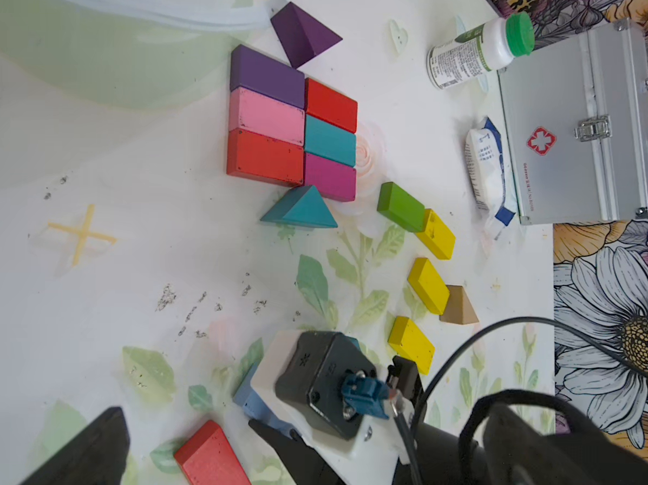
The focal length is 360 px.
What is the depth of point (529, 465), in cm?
7.9
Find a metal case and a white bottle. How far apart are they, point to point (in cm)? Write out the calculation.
Metal case: at (576, 99), depth ≈ 52.0 cm
White bottle: at (490, 45), depth ≈ 39.4 cm
Difference across the image ≈ 18.7 cm
Depth difference = 52.0 - 39.4 = 12.6 cm
Total distance = √(difference across the image² + depth difference²) = √(18.7² + 12.6²) = 22.5 cm
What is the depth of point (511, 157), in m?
0.605
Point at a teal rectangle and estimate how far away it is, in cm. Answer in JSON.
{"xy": [331, 142], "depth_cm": 31.7}
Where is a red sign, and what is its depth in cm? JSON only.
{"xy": [540, 142], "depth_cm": 56.8}
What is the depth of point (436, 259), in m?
0.440
